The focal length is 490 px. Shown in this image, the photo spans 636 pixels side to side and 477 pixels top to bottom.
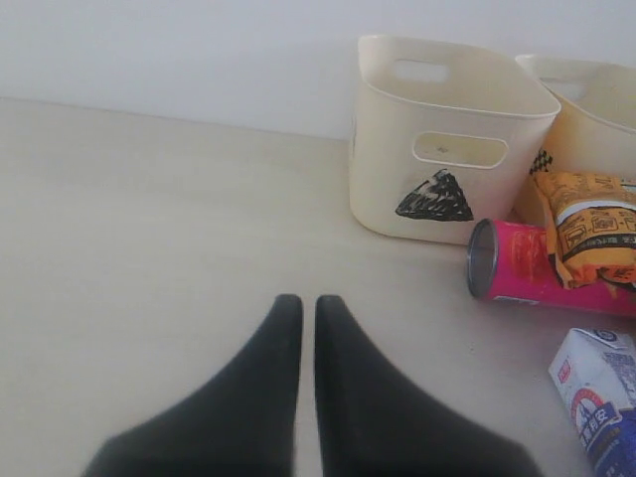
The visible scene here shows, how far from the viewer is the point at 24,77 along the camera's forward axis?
26.30 inches

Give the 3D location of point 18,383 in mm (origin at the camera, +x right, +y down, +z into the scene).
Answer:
(-188, 105, 312)

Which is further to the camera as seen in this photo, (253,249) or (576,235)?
(253,249)

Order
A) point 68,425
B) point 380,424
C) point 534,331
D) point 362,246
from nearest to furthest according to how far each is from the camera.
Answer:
point 380,424
point 68,425
point 534,331
point 362,246

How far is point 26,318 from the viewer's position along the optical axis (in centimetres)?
35.7

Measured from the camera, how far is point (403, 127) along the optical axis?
41.5cm

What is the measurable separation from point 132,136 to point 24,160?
0.413ft

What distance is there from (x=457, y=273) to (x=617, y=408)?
0.180 metres

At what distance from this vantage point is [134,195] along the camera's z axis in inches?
20.09

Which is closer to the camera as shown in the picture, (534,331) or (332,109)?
(534,331)

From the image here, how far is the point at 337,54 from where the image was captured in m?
0.627

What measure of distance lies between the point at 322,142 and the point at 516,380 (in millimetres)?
410

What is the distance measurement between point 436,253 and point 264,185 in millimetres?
206

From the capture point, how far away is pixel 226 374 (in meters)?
0.079

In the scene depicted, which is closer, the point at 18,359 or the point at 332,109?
the point at 18,359

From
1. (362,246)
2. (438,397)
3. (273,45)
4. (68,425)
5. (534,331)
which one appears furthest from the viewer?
(273,45)

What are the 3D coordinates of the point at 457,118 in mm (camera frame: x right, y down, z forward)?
(116, -80, 403)

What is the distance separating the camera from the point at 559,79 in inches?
24.25

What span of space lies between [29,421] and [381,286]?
0.270 metres

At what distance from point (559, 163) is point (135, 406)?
0.422 metres

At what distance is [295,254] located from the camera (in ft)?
1.481

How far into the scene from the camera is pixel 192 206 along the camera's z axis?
50.5cm

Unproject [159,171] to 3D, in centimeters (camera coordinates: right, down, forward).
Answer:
(-17.8, -5.1, 55.8)
